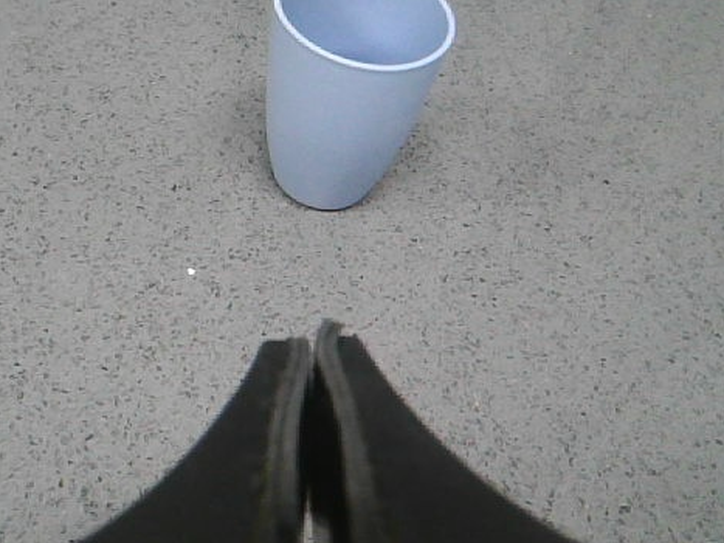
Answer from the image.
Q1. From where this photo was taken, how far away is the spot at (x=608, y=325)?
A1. The camera is 380 millimetres from the spot at (x=608, y=325).

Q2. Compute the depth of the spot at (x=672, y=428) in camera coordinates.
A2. About 354 millimetres from the camera.

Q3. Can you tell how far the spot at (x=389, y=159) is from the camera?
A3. It's 357 millimetres away.

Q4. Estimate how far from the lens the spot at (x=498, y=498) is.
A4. Maybe 77 millimetres.

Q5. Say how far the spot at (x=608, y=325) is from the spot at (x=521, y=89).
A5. It's about 168 millimetres.

